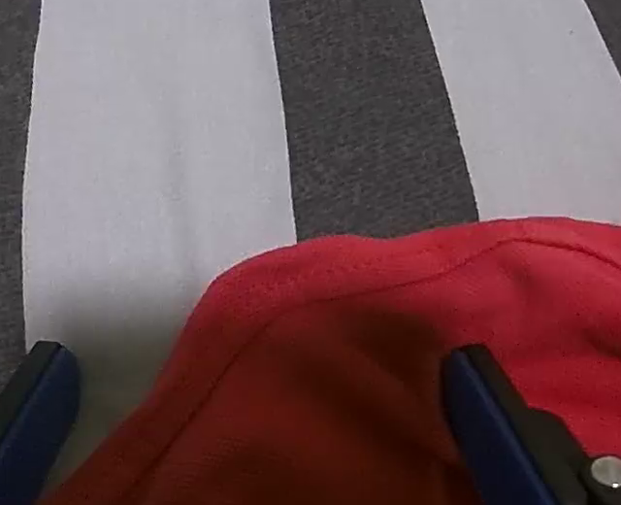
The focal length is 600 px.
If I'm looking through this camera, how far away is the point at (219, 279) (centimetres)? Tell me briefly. Seen from the camera, the point at (219, 279) lies at a depth of 10.9 centimetres.
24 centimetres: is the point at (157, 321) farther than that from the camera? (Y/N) N
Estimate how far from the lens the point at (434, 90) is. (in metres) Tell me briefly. Along the camera's viewing axis, the point at (434, 90) is 0.133 metres out.
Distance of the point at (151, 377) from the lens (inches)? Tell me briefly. Relative to the camera, the point at (151, 377) sits at a depth of 4.1 inches.
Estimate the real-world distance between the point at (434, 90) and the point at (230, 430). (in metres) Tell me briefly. Taking depth into account, the point at (434, 90) and the point at (230, 430) are 0.087 metres apart.
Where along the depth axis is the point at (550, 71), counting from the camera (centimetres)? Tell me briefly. In this image, the depth of the point at (550, 71) is roughly 14.1 centimetres.
